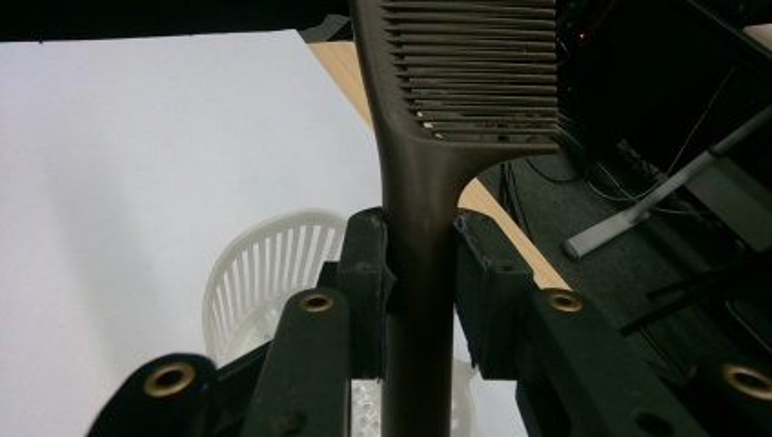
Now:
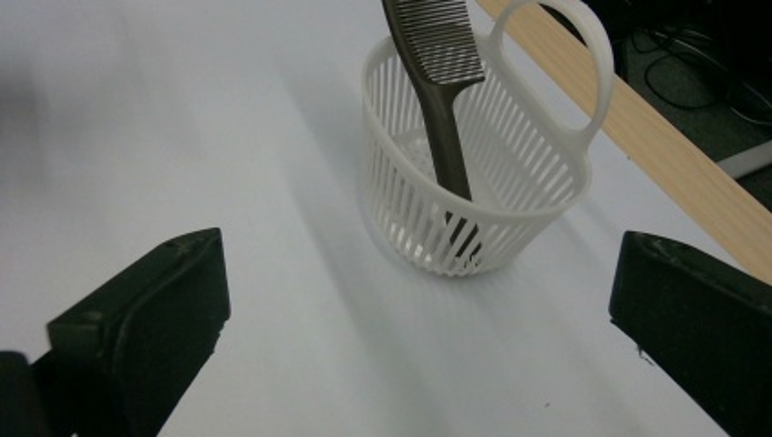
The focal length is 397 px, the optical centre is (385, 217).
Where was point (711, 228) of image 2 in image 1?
hidden
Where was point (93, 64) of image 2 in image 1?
out of view
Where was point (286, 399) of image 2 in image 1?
out of view
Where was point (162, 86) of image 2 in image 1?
out of view
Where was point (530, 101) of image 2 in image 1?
hidden
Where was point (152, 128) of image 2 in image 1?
out of view
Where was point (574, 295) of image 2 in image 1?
out of view
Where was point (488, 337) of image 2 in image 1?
out of view
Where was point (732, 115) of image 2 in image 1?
[590, 189]
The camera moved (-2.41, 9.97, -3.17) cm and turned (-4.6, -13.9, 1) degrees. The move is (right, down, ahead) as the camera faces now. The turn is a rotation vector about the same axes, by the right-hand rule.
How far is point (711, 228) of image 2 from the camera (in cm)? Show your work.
Same point in image 1: hidden, so can't triangulate
Depth by eye ≈ 31.7 cm
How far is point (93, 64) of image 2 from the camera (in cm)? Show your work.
Same point in image 1: out of view, so can't triangulate
Depth by eye ≈ 33.2 cm
